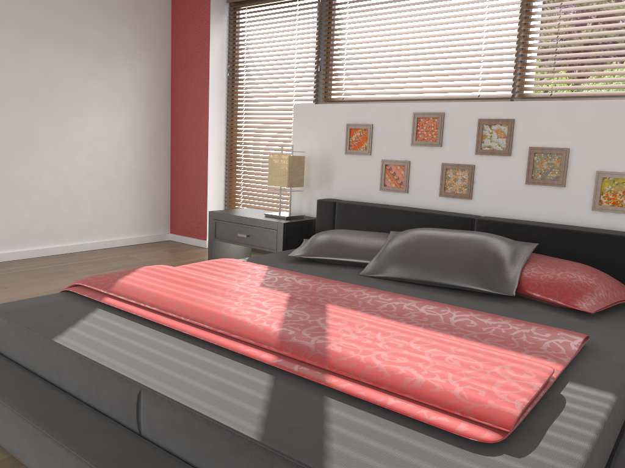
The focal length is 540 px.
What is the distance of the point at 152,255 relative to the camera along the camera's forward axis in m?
4.31

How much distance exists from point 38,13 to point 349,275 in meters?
3.02

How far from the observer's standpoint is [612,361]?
162 centimetres

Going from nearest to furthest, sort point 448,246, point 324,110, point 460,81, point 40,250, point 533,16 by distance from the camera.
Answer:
point 448,246 → point 533,16 → point 460,81 → point 324,110 → point 40,250

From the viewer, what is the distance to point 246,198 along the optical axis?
459 centimetres

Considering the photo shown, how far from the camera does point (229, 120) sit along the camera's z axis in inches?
185

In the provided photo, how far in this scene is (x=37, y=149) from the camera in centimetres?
395

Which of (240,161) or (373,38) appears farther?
(240,161)

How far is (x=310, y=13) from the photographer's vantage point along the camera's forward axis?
4015 mm

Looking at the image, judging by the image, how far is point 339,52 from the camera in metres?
3.97

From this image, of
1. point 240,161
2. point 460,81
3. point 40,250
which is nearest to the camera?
point 460,81

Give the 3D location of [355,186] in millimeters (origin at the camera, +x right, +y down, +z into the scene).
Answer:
(286, -315, 3600)

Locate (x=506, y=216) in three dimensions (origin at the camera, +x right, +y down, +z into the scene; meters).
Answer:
(1.08, -0.10, 3.01)

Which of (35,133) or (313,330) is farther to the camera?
(35,133)

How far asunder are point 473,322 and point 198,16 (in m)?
3.72

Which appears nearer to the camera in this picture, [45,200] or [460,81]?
[460,81]

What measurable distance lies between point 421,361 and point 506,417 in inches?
11.7

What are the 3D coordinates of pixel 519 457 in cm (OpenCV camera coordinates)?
(41, 45, 108)

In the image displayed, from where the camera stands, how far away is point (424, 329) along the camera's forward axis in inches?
68.6

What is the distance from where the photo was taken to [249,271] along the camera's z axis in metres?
2.43

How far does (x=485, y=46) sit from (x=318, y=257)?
173 cm

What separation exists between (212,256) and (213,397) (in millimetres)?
2646

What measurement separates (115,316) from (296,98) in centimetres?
283
